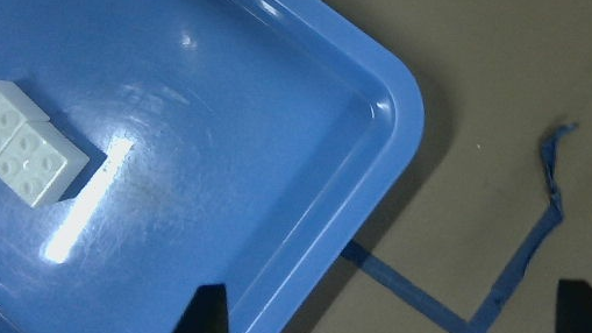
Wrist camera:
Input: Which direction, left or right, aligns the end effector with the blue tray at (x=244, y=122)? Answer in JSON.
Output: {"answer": "left"}
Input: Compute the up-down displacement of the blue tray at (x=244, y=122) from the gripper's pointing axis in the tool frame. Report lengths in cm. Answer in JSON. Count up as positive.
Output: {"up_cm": 3.0}
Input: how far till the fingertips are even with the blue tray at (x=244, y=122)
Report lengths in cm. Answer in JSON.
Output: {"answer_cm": 13.3}
